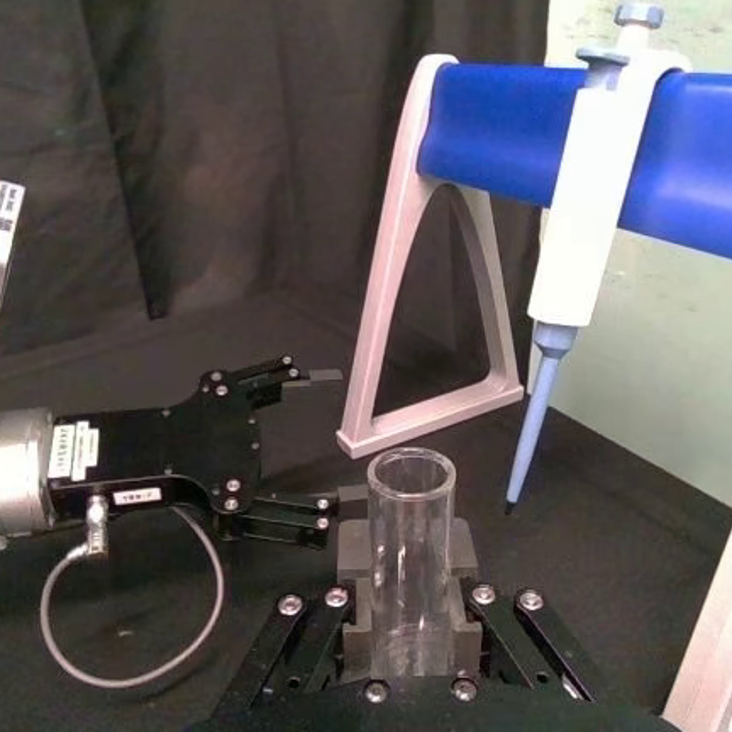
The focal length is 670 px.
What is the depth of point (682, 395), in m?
0.805
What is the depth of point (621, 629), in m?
0.364
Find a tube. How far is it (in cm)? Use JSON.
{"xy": [412, 478], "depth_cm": 14.4}
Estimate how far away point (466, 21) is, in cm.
74.1
